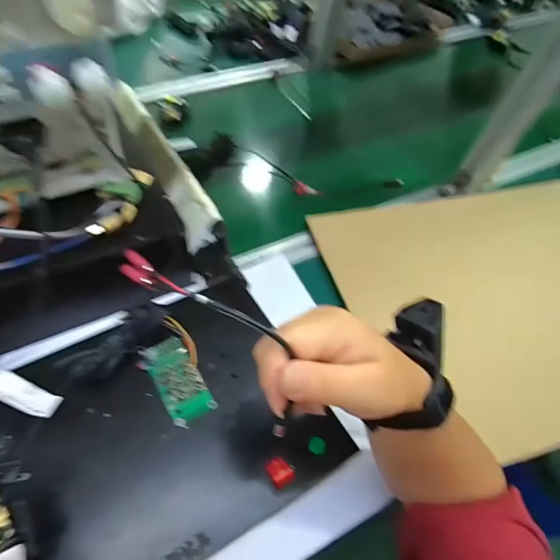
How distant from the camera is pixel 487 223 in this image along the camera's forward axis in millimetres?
795

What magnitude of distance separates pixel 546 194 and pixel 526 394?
355 millimetres

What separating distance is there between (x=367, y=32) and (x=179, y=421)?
38.43 inches

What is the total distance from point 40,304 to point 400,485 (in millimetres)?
380

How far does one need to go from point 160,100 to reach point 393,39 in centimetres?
63.1

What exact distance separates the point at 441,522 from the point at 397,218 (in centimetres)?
36.0

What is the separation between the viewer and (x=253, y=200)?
0.619 metres

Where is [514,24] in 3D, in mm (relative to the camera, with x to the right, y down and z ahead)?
(599, -654, 1093)

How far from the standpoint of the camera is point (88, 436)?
0.301 m

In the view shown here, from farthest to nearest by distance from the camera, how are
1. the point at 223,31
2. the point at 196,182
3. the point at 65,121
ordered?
1. the point at 223,31
2. the point at 196,182
3. the point at 65,121

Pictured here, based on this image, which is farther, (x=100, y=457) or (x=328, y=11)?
(x=328, y=11)

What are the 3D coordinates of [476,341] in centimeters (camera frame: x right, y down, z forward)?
(39.8, 13.3, 78.1)

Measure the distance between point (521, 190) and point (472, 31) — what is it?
62.0 cm

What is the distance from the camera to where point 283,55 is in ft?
2.871

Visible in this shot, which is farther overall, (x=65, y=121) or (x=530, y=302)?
(x=530, y=302)

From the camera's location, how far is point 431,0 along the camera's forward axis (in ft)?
3.846

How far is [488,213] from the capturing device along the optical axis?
0.798m

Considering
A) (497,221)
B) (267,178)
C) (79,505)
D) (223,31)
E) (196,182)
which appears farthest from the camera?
(223,31)

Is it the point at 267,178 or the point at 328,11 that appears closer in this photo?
the point at 267,178

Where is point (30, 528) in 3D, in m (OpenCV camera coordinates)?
(-0.191, 0.190, 0.244)

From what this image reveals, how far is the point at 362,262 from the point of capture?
1.751 ft

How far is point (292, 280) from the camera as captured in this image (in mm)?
495

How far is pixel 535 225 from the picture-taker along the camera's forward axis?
701 mm
